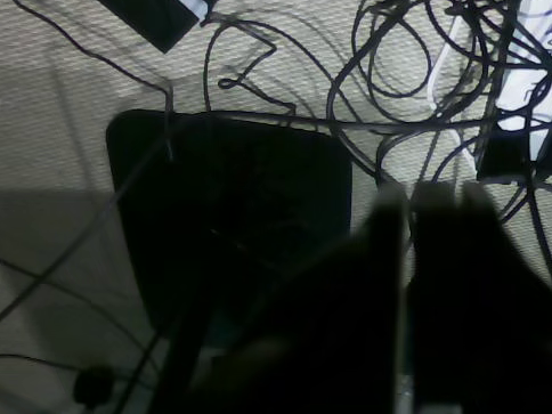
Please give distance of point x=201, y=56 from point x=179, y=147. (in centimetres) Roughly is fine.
It comes to 12cm.
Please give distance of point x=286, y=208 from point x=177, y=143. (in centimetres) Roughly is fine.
It comes to 15cm.
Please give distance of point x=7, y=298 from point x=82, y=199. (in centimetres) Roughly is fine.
It comes to 29cm.
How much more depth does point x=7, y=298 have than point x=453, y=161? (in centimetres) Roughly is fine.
Close to 35cm.
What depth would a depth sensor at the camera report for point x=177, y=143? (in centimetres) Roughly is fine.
Somewhere near 80cm.
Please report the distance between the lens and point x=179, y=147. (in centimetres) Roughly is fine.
Approximately 81cm.
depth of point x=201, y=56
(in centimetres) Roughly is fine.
Looks like 74cm.
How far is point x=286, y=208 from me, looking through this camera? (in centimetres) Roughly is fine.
I'd say 81cm.
